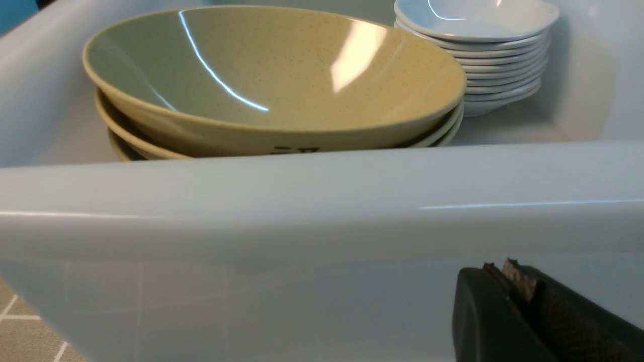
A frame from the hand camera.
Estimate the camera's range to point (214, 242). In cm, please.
About 12.9 cm
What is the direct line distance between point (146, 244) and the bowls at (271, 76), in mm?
About 259 mm
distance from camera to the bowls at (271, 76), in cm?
About 36.7 cm
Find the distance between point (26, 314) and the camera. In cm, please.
About 27.2 cm
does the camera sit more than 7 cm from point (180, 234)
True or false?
True
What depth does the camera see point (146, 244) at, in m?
About 0.131 m
